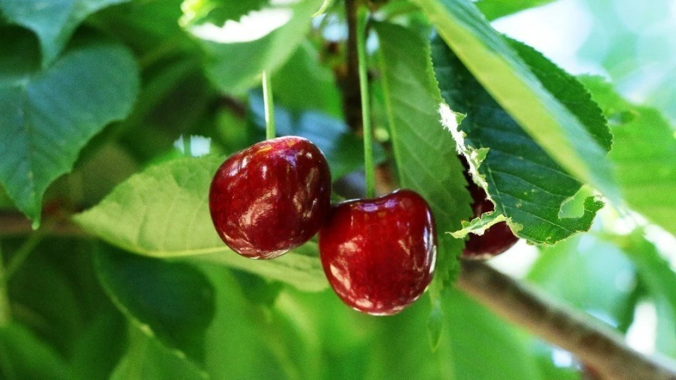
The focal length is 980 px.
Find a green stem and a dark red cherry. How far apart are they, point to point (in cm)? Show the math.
Green stem: pixel (365, 100), depth ≈ 20.2 cm
Dark red cherry: pixel (380, 252), depth ≈ 18.3 cm
Difference in the image plane ≈ 3.0 cm
Depth difference = 20.2 − 18.3 = 1.9 cm
Straight-line distance = √(difference in the image plane² + depth difference²) = √(3.0² + 1.9²) = 3.6 cm
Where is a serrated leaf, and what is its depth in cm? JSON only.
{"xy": [423, 136], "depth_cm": 20.2}
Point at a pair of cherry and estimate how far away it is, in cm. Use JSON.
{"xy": [349, 229], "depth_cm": 18.4}
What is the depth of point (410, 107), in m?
0.21
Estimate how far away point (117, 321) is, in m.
0.26
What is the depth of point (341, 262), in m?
0.18
